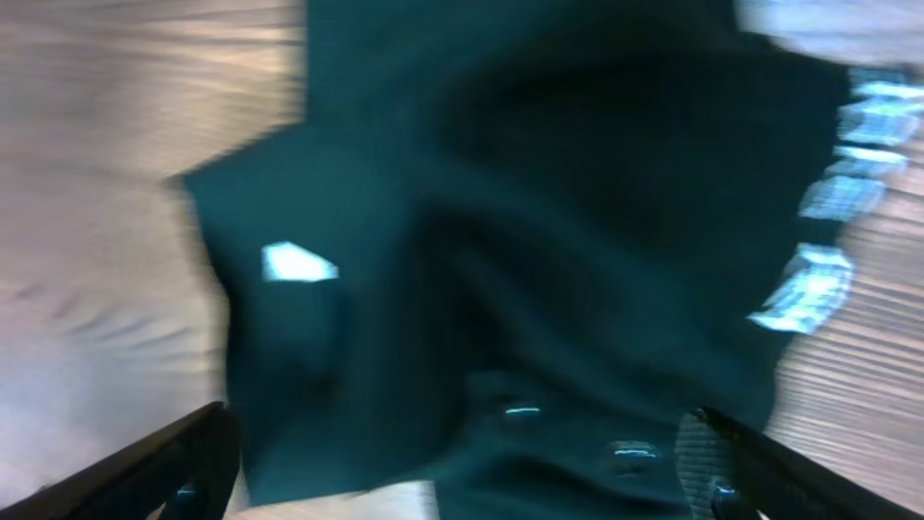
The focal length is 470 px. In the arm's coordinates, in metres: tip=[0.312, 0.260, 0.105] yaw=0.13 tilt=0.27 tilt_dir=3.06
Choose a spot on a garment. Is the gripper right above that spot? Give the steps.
Garment: pixel (540, 175)
Going straight down, the gripper lands at: (529, 245)
Error right in the image ~ 0.003 m
Error up in the image ~ 0.030 m
Image right, in the arm's axes = (cos(yaw), sin(yaw)) = (cos(0.13), sin(0.13)) = (0.992, 0.130)
Image up, in the arm's axes = (-sin(yaw), cos(yaw)) = (-0.130, 0.992)
Move = error right * image right + error up * image up = 0.003 * (0.992, 0.130) + 0.030 * (-0.130, 0.992) = (-0.001, 0.030) m
New position = tip + move = (0.312, 0.260) + (-0.001, 0.030) = (0.311, 0.290) m
Distance to move = sqrt((-0.001)**2 + 0.030**2) = 0.030 m
Lined up (within 0.02 m)? 0.030 >= 0.02, so no
